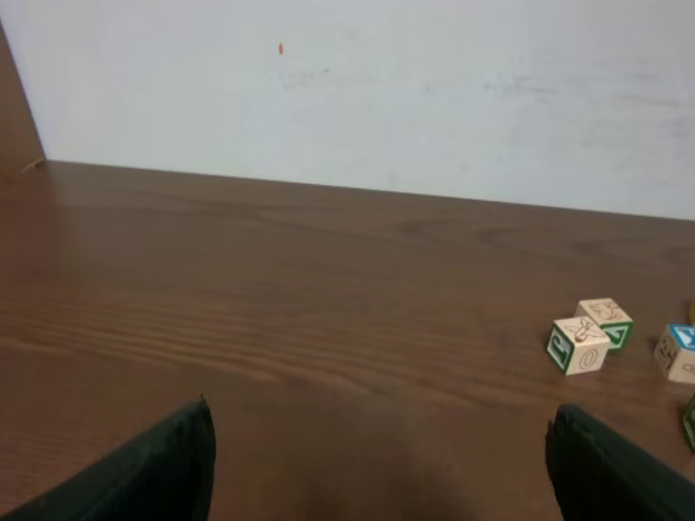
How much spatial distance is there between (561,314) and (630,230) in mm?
219

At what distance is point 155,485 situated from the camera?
0.076 metres

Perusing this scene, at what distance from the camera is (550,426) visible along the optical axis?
0.292 meters

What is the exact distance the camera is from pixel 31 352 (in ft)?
1.152

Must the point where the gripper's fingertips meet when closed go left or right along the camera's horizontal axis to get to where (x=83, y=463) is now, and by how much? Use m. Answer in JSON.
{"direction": "left", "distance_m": 0.154}

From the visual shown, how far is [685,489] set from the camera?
0.058 m

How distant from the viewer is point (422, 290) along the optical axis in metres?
0.421

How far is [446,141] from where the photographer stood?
1.856 feet

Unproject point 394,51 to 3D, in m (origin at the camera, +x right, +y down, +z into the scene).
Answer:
(0.054, -0.236, 0.526)

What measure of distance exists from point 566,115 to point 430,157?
0.164 m

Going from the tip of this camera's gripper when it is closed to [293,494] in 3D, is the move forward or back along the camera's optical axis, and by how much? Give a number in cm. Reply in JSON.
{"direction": "forward", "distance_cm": 16.1}

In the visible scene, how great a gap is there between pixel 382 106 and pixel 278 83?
12.9 centimetres

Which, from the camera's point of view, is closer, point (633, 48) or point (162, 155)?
point (633, 48)

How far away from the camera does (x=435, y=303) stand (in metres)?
0.406

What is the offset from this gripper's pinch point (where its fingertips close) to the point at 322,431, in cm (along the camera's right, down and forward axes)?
(-2.1, 7.2, 19.6)

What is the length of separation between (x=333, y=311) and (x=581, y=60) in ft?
1.258

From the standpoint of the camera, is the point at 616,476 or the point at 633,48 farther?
the point at 633,48

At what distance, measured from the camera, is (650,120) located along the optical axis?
1.660 ft

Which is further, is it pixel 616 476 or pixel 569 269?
pixel 569 269

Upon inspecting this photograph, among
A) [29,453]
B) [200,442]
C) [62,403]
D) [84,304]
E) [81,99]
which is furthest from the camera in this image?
[81,99]

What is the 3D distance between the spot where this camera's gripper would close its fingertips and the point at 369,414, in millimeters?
217

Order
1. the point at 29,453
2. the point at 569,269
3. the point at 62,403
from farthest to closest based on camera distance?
the point at 569,269
the point at 62,403
the point at 29,453

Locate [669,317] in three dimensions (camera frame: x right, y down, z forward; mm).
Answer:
(283, 50, 389)

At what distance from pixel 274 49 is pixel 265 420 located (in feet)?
1.411

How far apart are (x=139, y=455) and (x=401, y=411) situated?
25.0 centimetres

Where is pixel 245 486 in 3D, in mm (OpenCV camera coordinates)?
(-55, 124, 260)

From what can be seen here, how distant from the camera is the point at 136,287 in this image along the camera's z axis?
422 millimetres
